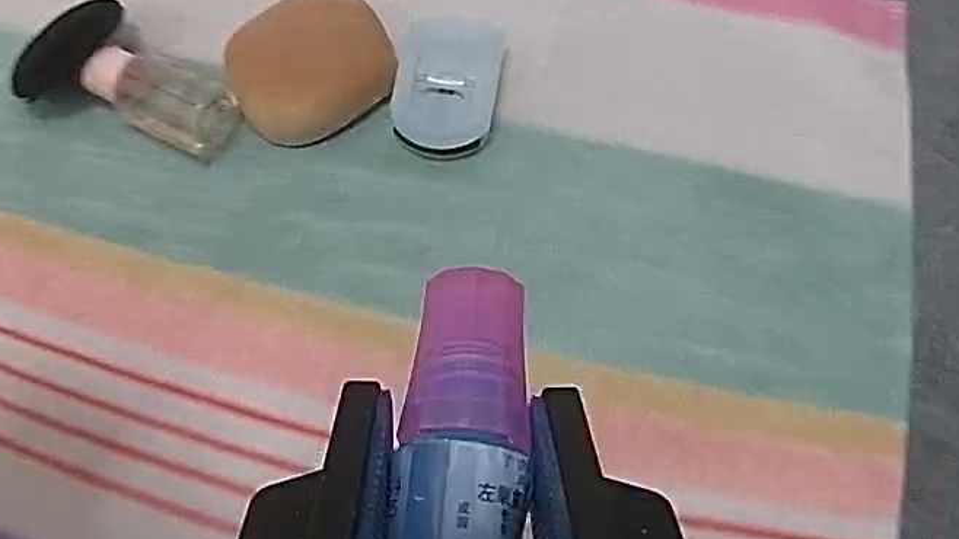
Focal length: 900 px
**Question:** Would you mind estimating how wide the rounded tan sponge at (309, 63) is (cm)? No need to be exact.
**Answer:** 6 centimeters

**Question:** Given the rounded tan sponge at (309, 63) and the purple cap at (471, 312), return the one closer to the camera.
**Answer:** The purple cap

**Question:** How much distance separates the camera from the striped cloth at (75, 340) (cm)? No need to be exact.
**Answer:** 28 centimeters

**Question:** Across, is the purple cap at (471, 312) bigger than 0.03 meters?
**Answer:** No

